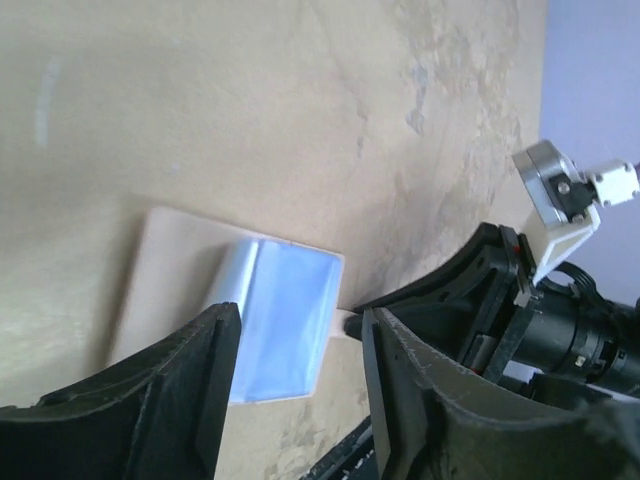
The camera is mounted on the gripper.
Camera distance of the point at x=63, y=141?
0.172 meters

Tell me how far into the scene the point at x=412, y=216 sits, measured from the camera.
0.387 meters

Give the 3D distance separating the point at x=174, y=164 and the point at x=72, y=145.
0.046 meters

